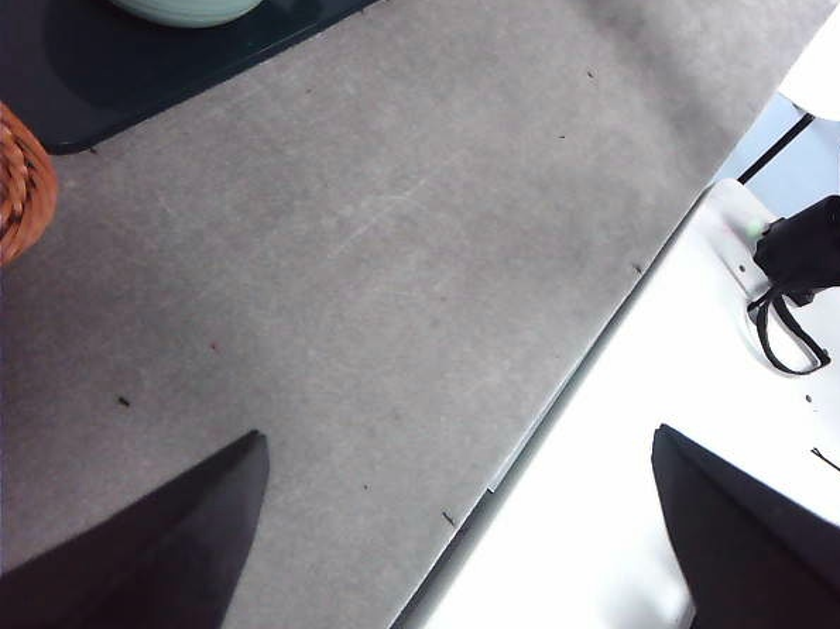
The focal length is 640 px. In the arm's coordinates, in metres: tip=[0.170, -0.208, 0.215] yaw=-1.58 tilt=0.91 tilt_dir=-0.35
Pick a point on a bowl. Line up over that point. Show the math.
Bowl: at (158, 0)
Going straight down, the gripper lands at: (290, 547)
Error right in the image ≈ -0.099 m
Error up in the image ≈ 0.228 m
Image right, in the arm's axes = (cos(yaw), sin(yaw)) = (cos(-1.58), sin(-1.58)) = (-0.009, -1.000)
Image up, in the arm's axes = (-sin(yaw), cos(yaw)) = (1.000, -0.009)
Move = error right × image right + error up × image up = -0.099 × (-0.009, -1.000) + 0.228 × (1.000, -0.009) = (0.229, 0.097) m
Target = tip + move = (0.170, -0.208) + (0.229, 0.097) = (0.399, -0.111) m
Length of the move = √(0.229² + 0.097²) = 0.249 m
Lined up before moving (within 0.02 m)? 0.249 ≥ 0.02, so no
